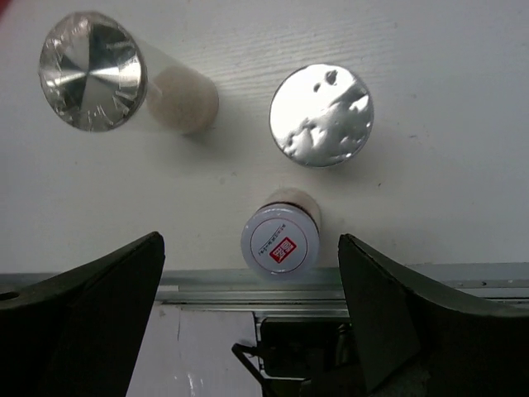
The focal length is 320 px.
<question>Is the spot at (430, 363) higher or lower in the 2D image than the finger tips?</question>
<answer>lower</answer>
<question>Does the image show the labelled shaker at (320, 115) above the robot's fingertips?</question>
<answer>yes</answer>
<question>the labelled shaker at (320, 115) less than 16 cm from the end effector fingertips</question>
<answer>yes</answer>
